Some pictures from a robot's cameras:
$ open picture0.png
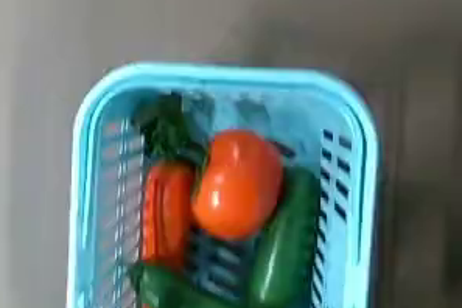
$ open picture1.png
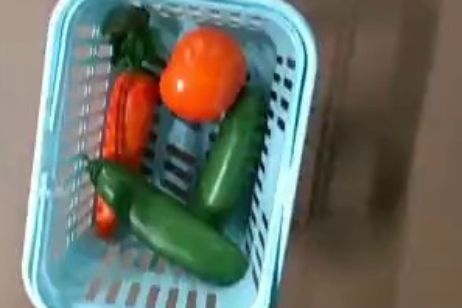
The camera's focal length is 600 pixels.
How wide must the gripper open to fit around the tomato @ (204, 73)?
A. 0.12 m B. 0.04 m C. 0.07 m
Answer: C. 0.07 m
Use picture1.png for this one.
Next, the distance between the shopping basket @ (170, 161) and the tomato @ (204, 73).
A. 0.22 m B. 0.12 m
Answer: B. 0.12 m
